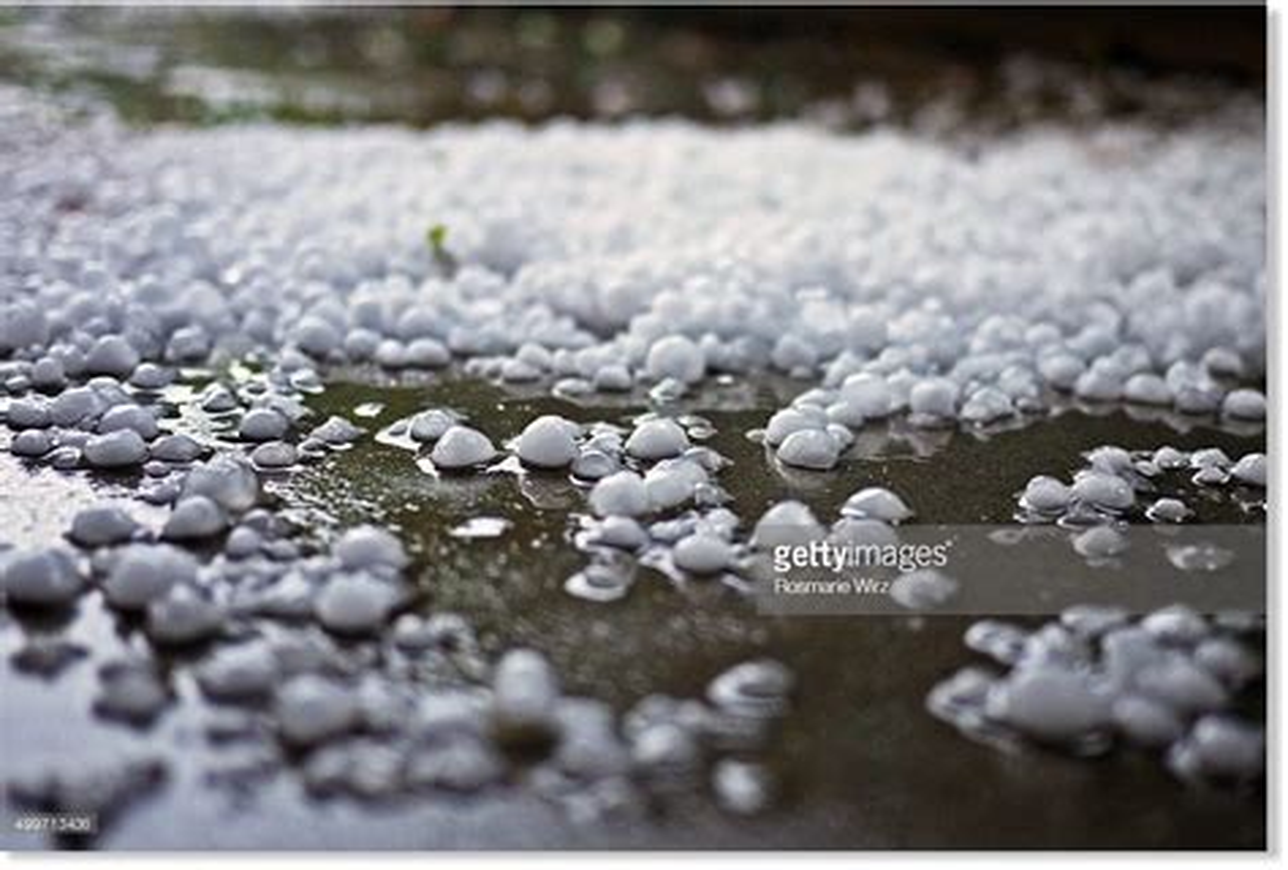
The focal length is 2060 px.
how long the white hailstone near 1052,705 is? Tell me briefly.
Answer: close to 1.1 cm
